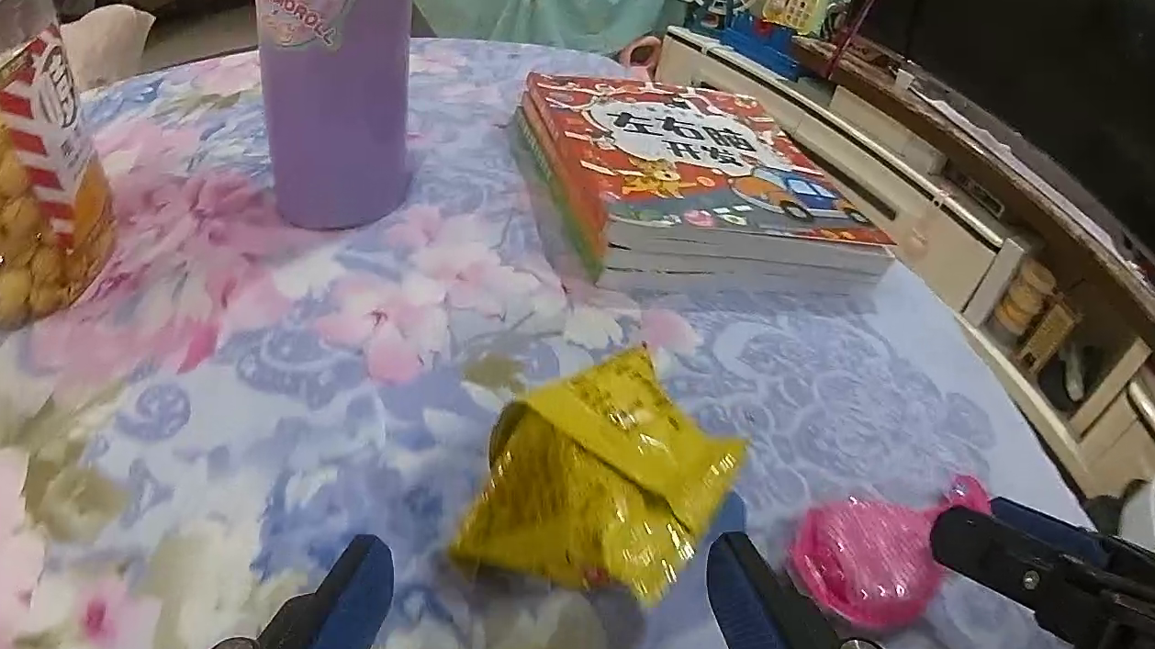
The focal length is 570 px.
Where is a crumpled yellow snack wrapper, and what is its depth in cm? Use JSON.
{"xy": [600, 482], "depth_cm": 11.0}
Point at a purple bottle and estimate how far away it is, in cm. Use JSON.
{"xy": [339, 41], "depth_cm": 16.3}
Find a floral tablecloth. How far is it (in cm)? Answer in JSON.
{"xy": [160, 528], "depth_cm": 12.8}
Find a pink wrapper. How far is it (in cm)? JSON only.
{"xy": [867, 565], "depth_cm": 13.6}
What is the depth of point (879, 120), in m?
1.024
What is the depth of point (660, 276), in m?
0.215
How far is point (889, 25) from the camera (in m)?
0.972
